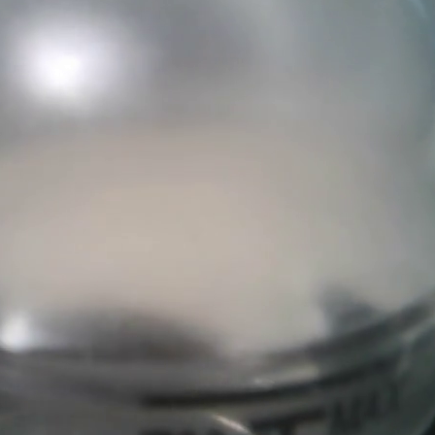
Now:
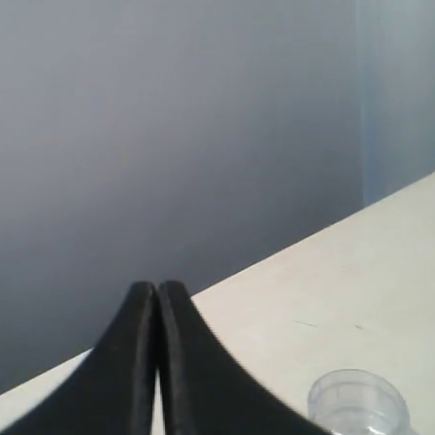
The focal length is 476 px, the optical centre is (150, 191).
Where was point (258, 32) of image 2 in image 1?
out of view
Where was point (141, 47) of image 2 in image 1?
out of view
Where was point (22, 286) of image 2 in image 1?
out of view
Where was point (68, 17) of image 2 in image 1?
out of view
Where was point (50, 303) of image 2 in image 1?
out of view
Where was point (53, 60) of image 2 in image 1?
out of view
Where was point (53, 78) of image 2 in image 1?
out of view
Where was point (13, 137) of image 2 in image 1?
out of view
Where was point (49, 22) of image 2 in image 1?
out of view
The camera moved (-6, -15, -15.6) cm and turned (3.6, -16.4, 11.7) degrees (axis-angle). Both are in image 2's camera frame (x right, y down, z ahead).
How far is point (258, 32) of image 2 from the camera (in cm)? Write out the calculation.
In image 1: out of view, so can't triangulate
Estimated depth ≈ 87.0 cm
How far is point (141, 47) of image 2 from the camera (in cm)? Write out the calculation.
In image 1: out of view, so can't triangulate
Estimated depth ≈ 78.9 cm
